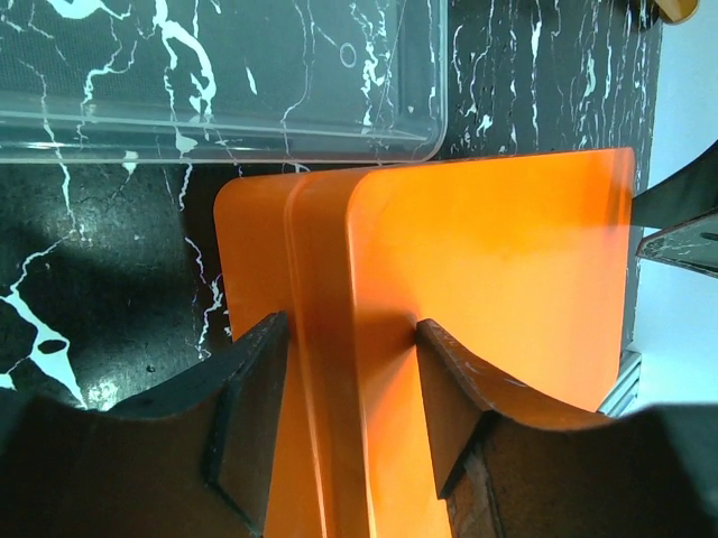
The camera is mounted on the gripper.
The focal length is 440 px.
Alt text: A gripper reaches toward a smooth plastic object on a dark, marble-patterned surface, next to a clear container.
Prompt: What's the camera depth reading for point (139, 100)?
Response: 5.8 inches

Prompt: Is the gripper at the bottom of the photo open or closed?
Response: The gripper is partly open, with a gap between its two fingers.

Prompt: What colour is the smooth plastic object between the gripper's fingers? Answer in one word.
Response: Orange

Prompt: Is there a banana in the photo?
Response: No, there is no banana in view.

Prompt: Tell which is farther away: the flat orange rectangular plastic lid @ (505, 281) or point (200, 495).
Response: the flat orange rectangular plastic lid @ (505, 281)

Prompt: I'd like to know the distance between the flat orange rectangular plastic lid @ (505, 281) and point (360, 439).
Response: 3.9 inches

